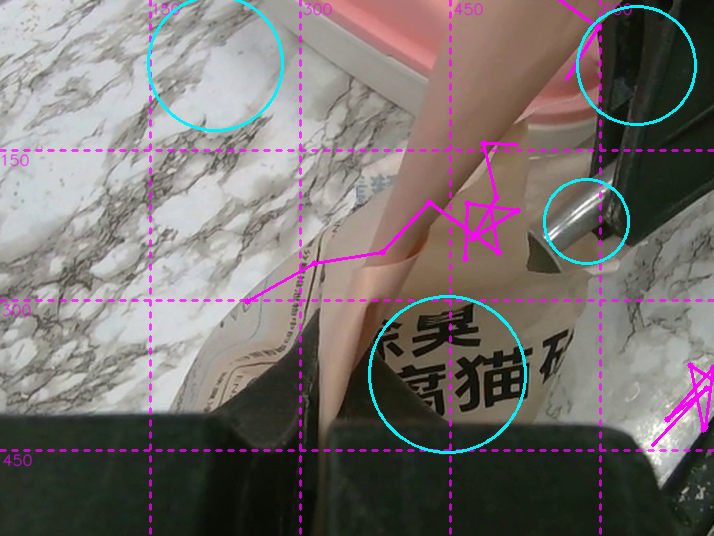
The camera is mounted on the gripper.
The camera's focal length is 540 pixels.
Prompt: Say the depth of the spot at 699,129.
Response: 185 mm

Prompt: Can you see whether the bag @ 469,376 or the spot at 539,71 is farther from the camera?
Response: the bag @ 469,376

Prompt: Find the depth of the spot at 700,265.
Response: 353 mm

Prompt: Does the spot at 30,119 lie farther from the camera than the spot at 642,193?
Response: yes

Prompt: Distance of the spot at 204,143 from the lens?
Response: 440 mm

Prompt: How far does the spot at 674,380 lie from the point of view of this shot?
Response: 326 mm

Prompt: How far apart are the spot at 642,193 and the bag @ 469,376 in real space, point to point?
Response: 96 mm

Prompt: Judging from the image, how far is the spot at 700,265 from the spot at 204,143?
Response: 379 mm

